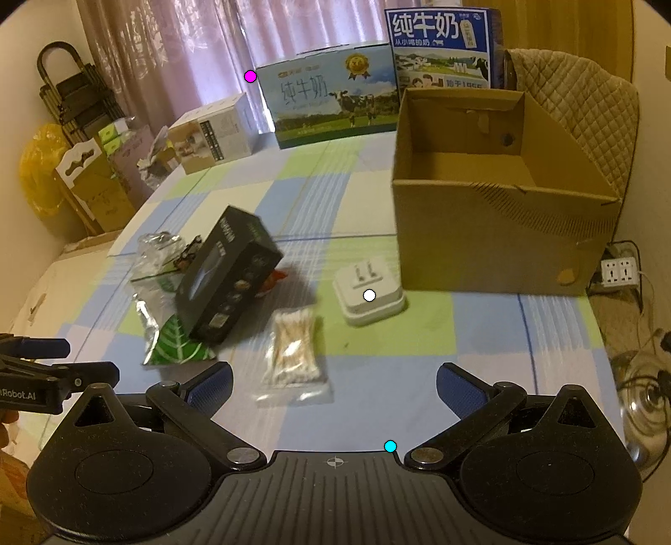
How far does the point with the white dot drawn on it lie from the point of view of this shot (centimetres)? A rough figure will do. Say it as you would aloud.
thirty centimetres

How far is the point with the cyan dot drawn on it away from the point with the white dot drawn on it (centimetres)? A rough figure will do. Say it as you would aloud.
fourteen centimetres

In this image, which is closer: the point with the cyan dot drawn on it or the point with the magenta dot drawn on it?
the point with the cyan dot drawn on it

